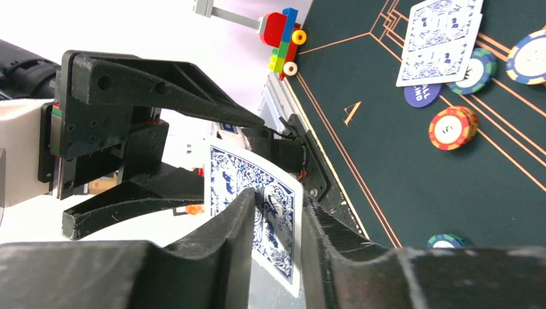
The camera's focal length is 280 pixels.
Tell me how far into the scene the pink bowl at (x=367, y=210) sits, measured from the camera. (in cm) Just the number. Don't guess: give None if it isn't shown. None
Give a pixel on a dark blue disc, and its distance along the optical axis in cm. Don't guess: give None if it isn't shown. (x=422, y=94), 31.1 cm
